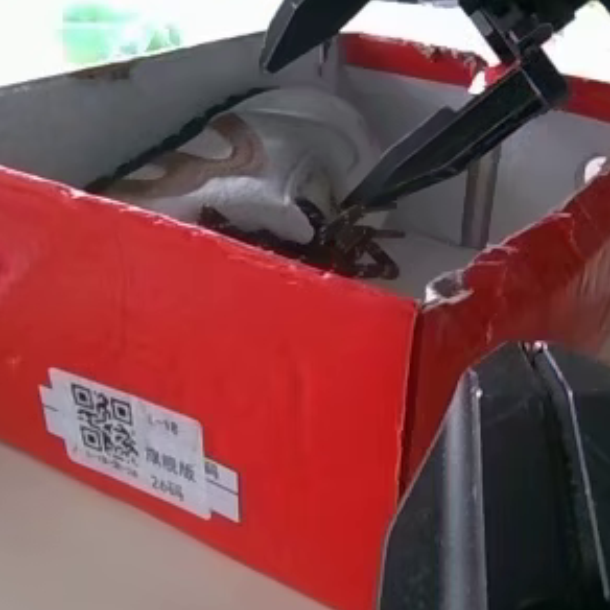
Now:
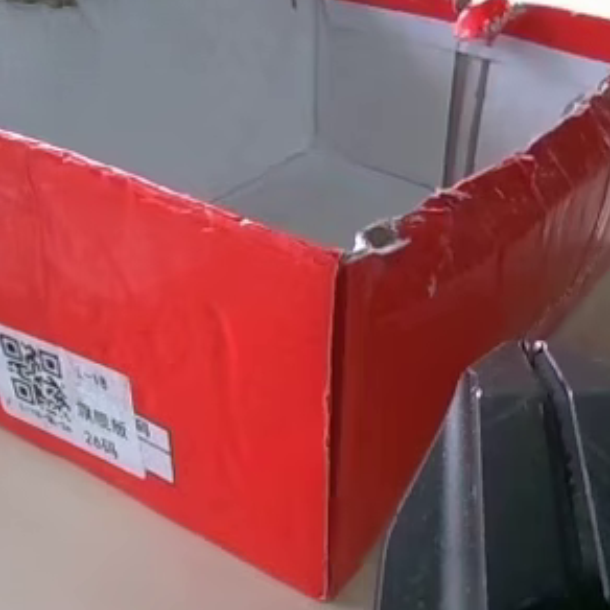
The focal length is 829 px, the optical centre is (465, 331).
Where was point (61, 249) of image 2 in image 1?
[142, 303]
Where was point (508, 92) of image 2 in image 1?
[523, 153]
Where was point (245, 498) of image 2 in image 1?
[310, 535]
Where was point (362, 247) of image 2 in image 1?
[434, 297]
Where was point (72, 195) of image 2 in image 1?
[156, 253]
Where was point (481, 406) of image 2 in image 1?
on the gripper
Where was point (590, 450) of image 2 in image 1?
on the gripper
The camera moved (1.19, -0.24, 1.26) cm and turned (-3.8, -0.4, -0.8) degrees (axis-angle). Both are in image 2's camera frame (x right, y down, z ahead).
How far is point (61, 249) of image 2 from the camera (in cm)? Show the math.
Match in image 1: (142, 303)
Lens distortion: small
Corrected for the turn = (142, 303) rotated by (3.8, 0.4, 0.8) degrees = (148, 243)
Parallax in x = 148 - 61 = 87 px
Pixels from centre = 148 - 465 = -317 px
Depth = (focal length × move right - pixels from centre × move ahead) / parallax = (829 × 1.19 - (-317) × 1.26) / 87 = (986.51 - (-399.42)) / 87 = 1385.93 / 87 = 15.9 cm
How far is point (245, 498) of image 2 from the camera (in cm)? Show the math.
Match in image 1: (310, 535)
Lens distortion: small
Corrected for the turn = (310, 535) rotated by (3.8, 0.4, 0.8) degrees = (316, 475)
Parallax in x = 316 - 245 = 71 px
Pixels from centre = 316 - 465 = -149 px
Depth = (focal length × move right - pixels from centre × move ahead) / parallax = (829 × 1.19 - (-149) × 1.26) / 71 = (986.51 - (-187.74)) / 71 = 1174.25 / 71 = 16.5 cm
